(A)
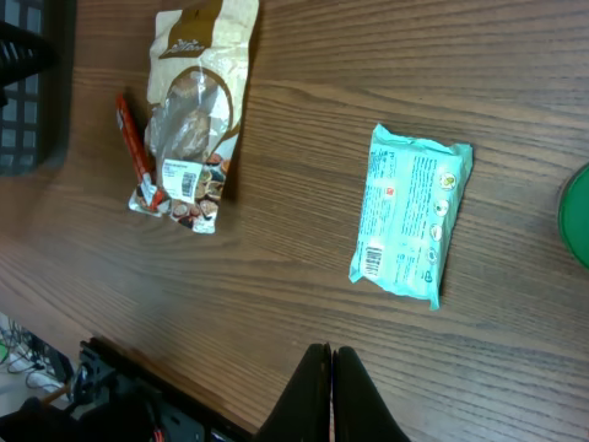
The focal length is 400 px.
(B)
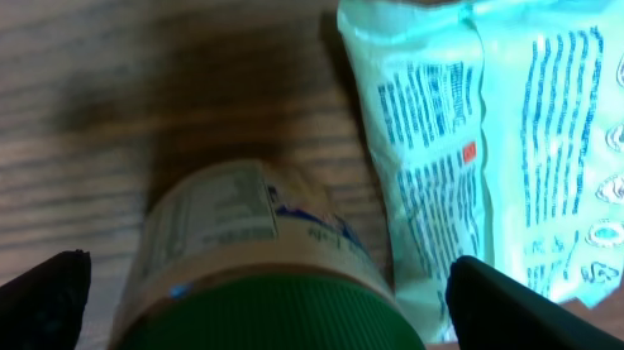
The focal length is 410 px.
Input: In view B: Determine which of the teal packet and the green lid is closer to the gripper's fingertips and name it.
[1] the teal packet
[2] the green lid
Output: [2] the green lid
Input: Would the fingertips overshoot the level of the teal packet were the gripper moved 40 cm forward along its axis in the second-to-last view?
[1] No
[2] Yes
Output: [2] Yes
